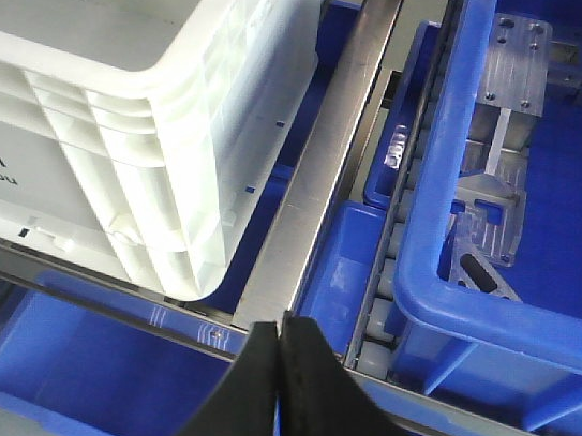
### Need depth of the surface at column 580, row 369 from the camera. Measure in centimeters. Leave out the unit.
23.5

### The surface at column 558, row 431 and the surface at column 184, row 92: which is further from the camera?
surface at column 558, row 431

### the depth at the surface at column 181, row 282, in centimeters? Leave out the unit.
37.9

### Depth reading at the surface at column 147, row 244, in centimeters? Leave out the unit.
33.3

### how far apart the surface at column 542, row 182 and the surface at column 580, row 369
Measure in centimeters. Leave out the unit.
30.5

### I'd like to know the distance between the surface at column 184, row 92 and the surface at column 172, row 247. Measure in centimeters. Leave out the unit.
11.3

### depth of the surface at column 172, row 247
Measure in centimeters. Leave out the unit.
33.1

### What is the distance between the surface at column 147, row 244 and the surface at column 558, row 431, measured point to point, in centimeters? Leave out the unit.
29.0

